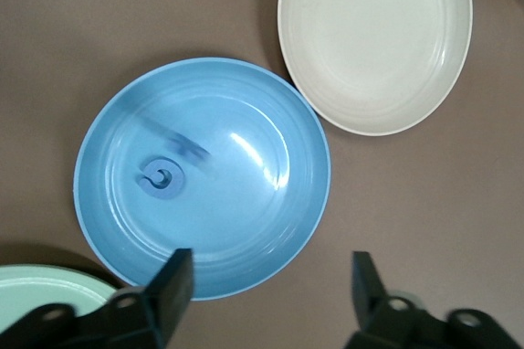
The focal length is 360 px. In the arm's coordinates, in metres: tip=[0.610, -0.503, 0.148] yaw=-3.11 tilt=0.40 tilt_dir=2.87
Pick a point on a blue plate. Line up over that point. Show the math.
Blue plate: at (205, 159)
Spot straight below the gripper: (217, 183)
Error right in the image ≈ -0.008 m
Error up in the image ≈ 0.022 m
Image right, in the arm's axes = (cos(yaw), sin(yaw)) = (cos(-3.11), sin(-3.11)) = (-1.000, -0.032)
Image up, in the arm's axes = (-sin(yaw), cos(yaw)) = (0.032, -1.000)
Move = error right · image right + error up · image up = -0.008 · (-1.000, -0.032) + 0.022 · (0.032, -1.000) = (0.009, -0.022) m
New position = tip + move = (0.610, -0.503) + (0.009, -0.022) = (0.619, -0.525) m
Length of the move = √(0.009² + (-0.022)²) = 0.024 m
Lined up to begin with (within 0.02 m)? 0.024 ≥ 0.02, so no
